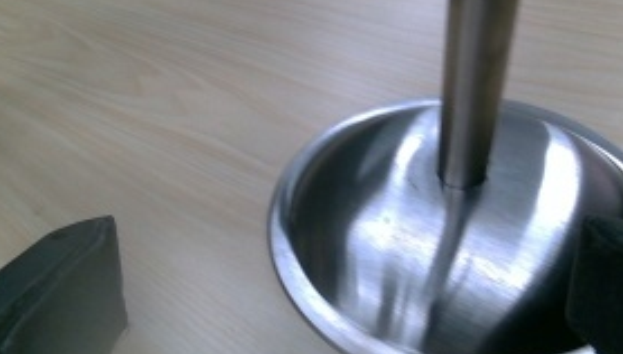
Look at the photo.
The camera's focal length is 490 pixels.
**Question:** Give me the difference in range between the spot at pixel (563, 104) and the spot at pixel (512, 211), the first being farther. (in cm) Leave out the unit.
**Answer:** 5.8

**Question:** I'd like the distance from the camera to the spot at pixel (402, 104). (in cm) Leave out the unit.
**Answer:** 23.7

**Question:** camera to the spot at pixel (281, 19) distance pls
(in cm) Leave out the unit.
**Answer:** 33.7

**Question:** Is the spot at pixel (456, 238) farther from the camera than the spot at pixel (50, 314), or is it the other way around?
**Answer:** spot at pixel (456, 238)

